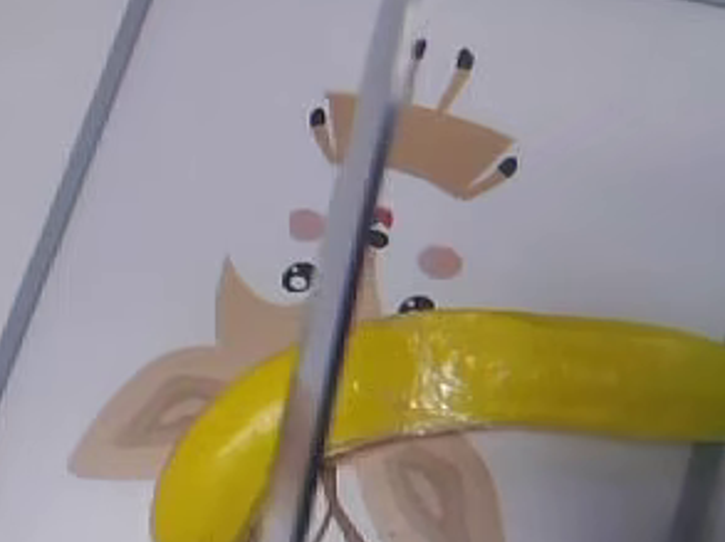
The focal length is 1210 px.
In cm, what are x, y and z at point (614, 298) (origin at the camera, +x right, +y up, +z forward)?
(7.3, -0.8, 36.7)

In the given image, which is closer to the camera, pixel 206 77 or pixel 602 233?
pixel 602 233

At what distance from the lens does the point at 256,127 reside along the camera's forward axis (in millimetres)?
391

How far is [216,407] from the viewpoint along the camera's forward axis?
34.1 centimetres

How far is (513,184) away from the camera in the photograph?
1.238 ft

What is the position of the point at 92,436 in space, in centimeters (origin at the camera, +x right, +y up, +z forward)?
(-8.5, -5.2, 37.5)

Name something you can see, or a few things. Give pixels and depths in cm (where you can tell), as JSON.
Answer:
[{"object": "banana", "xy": [533, 379], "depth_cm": 33.2}, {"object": "blade", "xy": [364, 199]}]

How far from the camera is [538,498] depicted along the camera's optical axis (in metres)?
0.353

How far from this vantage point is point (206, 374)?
375 mm

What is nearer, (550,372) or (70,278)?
(550,372)

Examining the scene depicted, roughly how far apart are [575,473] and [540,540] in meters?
0.021

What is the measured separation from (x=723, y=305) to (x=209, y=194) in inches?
6.19

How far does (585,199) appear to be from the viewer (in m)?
0.374

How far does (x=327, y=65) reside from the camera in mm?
393

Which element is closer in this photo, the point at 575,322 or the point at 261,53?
the point at 575,322

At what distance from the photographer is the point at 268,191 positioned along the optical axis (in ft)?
1.265

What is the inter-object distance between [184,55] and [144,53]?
1.4 cm

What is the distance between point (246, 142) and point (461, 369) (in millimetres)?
109
